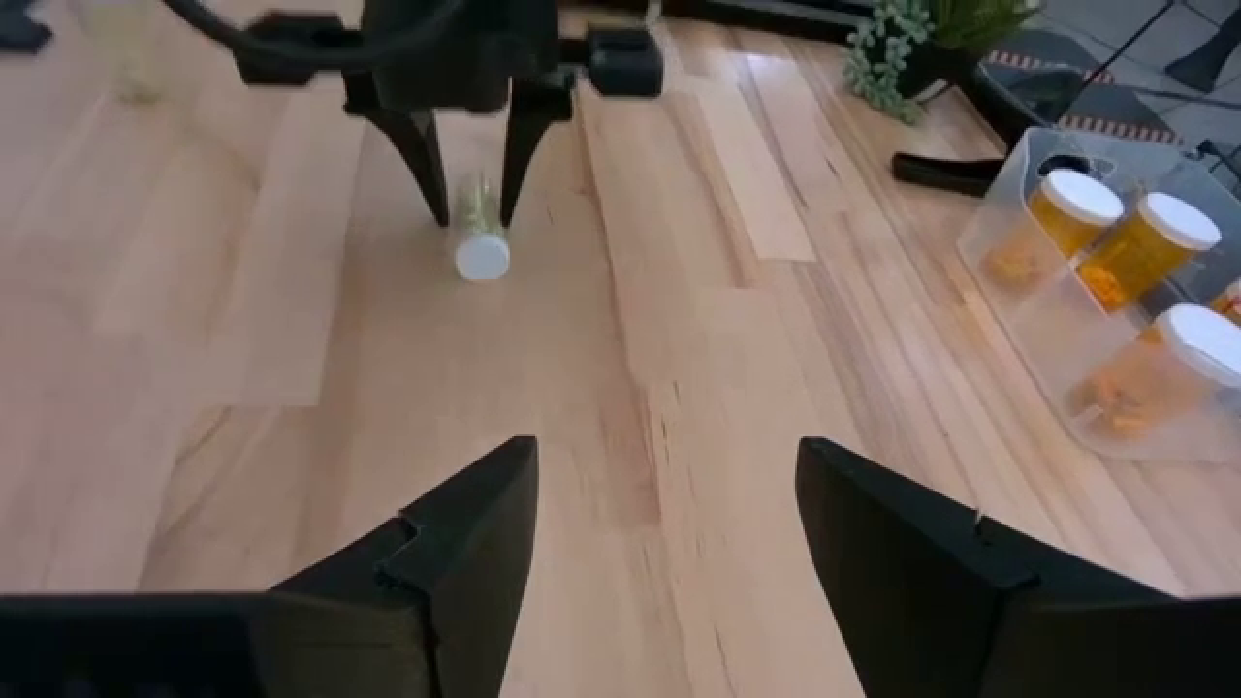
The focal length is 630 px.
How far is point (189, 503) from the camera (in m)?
0.225
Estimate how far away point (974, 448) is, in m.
0.323
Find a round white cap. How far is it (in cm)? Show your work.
Location: (1079, 194)
Edge pixels: (1045, 179), (1120, 216)
Apparent size = √((1120 − 1045)² + (216 − 179)²) = 84 px
True size ≈ 4.6 cm
Distance = focal length × true size / apparent size = 630 × 4.6 / 84 = 34.5 cm
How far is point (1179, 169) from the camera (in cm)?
40.7
